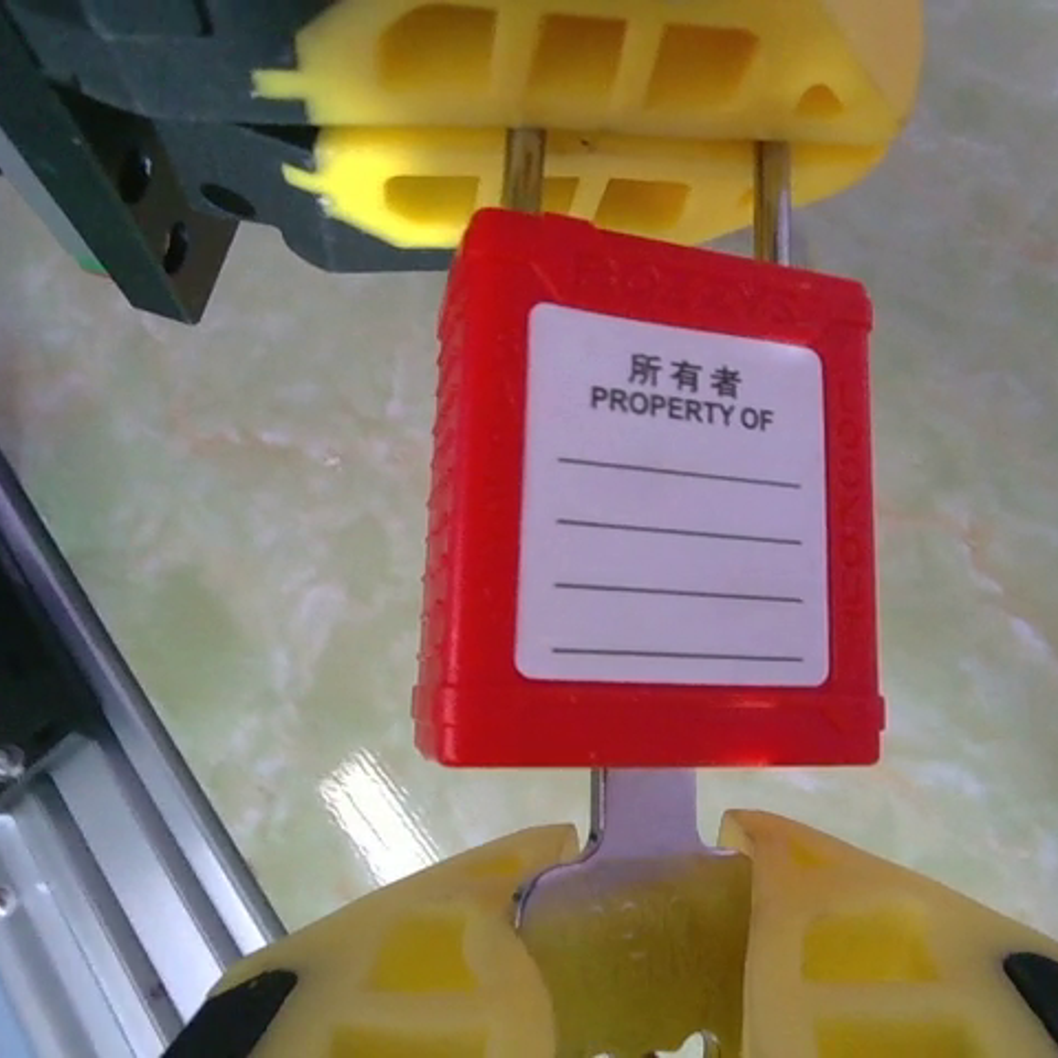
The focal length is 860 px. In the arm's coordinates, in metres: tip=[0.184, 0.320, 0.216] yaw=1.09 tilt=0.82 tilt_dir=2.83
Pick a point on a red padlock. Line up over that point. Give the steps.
Red padlock: at (651, 585)
Going straight down, the gripper lands at: (645, 867)
Gap right in the image ≈ 0.008 m
Gap up in the image ≈ 0.022 m
Image right, in the arm's axes = (cos(yaw), sin(yaw)) = (cos(1.09), sin(1.09)) = (0.462, 0.887)
Image up, in the arm's axes = (-sin(yaw), cos(yaw)) = (-0.887, 0.462)
Move = gap right * image right + gap up * image up = 0.008 * (0.462, 0.887) + 0.022 * (-0.887, 0.462) = (-0.016, 0.017) m
Target = tip + move = (0.184, 0.320) + (-0.016, 0.017) = (0.168, 0.337) m
Distance to move = sqrt((-0.016)^2 + 0.017^2) = 0.023 m
Already lined up (within 0.02 m)? 0.023 >= 0.02, so no
